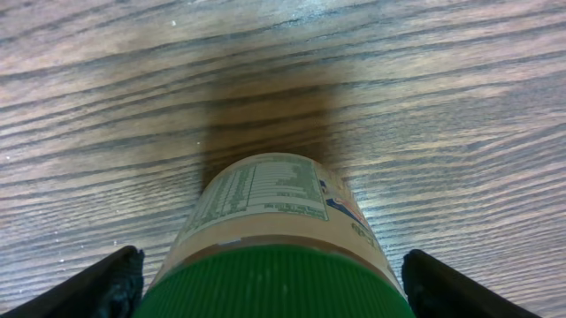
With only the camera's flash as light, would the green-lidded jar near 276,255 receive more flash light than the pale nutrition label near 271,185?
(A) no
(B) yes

(B) yes

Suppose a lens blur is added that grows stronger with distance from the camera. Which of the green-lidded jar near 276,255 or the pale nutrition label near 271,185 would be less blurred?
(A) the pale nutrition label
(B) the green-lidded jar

(B) the green-lidded jar

